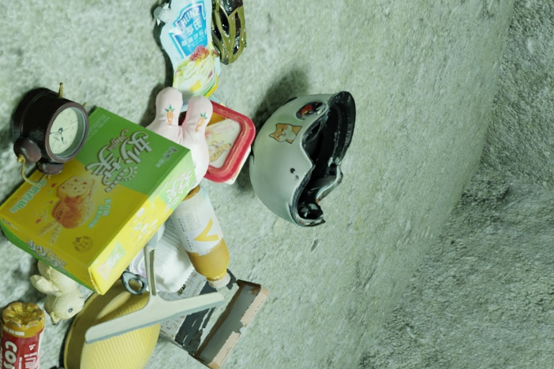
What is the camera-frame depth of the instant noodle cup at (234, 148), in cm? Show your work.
Opposite edges: (229, 108), (218, 183)
True size across the line of sight ≈ 12.4 cm
Apparent size = sqrt((229 - 218)^2 + (183 - 108)^2) = 76 px
Focal length ≈ 720 px
Distance = focal length * true size / apparent size = 720 * 12.4 / 76 = 117.5 cm
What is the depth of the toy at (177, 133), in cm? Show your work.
Opposite edges: (198, 96), (199, 182)
True size across the line of sight ≈ 12.9 cm
Apparent size = sqrt((199 - 198)^2 + (182 - 96)^2) = 86 px
Distance = focal length * true size / apparent size = 720 * 12.9 / 86 = 108.0 cm
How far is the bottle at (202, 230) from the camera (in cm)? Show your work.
Opposite edges: (187, 195), (224, 286)
True size across the line of sight ≈ 16.0 cm
Apparent size = sqrt((224 - 187)^2 + (286 - 195)^2) = 98 px
Distance = focal length * true size / apparent size = 720 * 16.0 / 98 = 117.6 cm
